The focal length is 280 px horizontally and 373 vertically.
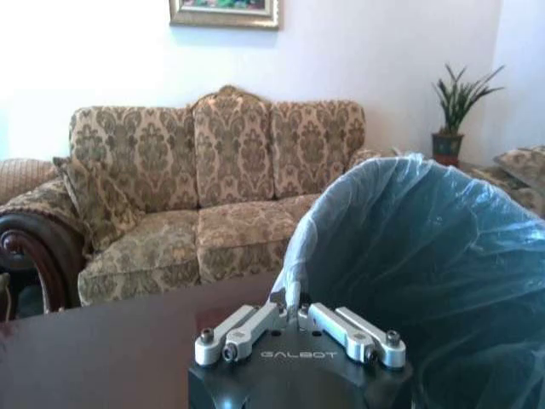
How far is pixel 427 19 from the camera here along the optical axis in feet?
8.119

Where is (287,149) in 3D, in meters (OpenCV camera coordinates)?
(0.080, -0.311, 2.029)

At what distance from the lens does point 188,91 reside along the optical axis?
209.0 centimetres

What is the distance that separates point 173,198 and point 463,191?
1.825 metres

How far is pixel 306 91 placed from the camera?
7.617 ft

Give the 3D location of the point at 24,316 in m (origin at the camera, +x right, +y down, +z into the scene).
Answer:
(-1.220, 0.401, 1.334)

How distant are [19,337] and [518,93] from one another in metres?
3.737

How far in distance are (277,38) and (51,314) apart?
1946 millimetres

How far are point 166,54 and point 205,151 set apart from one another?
2.086ft

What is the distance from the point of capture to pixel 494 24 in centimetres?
266.0

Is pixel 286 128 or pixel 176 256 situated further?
pixel 286 128

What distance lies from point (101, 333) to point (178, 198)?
3.608 ft

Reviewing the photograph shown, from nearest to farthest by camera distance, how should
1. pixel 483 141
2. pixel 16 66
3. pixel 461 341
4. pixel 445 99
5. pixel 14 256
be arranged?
pixel 461 341 → pixel 14 256 → pixel 16 66 → pixel 445 99 → pixel 483 141

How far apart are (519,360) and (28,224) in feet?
5.232

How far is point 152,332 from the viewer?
816 mm

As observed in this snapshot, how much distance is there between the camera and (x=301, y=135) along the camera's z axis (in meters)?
2.040

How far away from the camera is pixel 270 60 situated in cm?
220.0

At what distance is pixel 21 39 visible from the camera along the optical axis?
177.7 centimetres

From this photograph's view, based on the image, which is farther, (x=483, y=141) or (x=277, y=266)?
(x=483, y=141)

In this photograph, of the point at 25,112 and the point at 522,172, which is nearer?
the point at 522,172

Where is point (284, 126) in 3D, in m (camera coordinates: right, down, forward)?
(0.062, -0.435, 2.022)

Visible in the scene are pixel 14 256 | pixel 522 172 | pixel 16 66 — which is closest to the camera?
pixel 14 256

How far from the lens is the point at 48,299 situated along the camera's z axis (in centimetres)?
126.4
